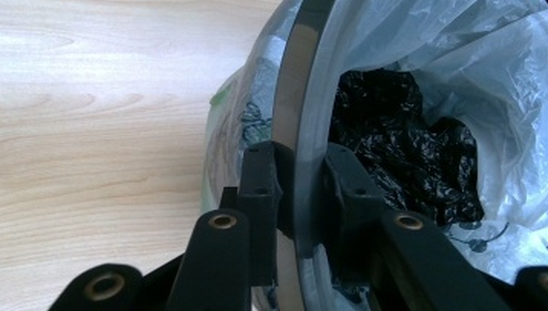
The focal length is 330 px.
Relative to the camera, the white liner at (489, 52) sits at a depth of 224 millimeters.
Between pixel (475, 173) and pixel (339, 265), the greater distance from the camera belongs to pixel (475, 173).
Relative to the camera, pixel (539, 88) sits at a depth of 213 millimeters.
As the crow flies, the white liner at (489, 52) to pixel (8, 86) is 429 millimeters.
